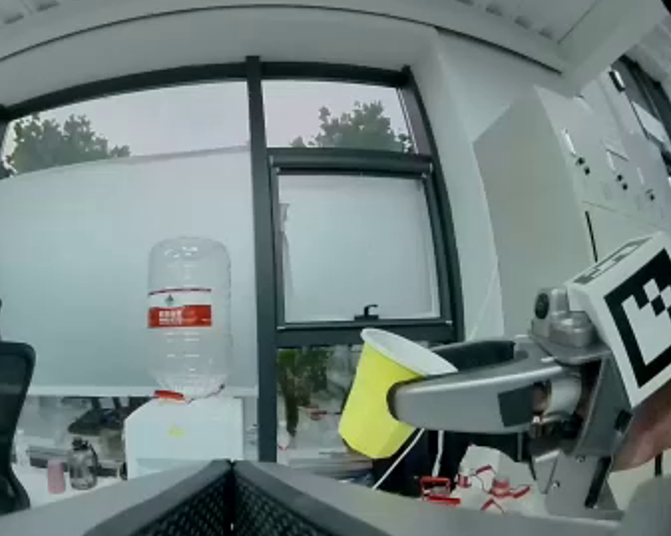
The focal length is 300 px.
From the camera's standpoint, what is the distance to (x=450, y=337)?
1426 millimetres

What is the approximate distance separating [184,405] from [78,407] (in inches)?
35.39

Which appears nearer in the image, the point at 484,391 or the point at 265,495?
the point at 265,495

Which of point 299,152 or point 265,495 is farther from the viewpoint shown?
point 299,152

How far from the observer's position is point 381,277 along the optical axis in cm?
145.9

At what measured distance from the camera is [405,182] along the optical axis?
5.291 feet

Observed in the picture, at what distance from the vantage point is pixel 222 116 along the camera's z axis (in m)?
1.444

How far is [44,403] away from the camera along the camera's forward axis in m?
0.882

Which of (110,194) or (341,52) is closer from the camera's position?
(110,194)

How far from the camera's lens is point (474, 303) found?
54.22 inches

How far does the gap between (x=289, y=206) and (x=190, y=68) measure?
39.48 inches

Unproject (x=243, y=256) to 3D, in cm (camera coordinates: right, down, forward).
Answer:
(-39.0, -6.0, 128.0)

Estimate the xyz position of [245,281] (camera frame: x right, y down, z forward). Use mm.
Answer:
(-376, 54, 1254)

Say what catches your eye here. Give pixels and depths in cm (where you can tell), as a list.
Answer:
- yellow paper cup (367, 397): 19.2 cm
- white water dispenser (182, 435)

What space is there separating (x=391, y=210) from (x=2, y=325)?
6.700 feet

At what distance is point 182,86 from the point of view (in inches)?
56.56

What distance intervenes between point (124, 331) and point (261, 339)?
61.8 centimetres

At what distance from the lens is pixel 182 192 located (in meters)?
1.277
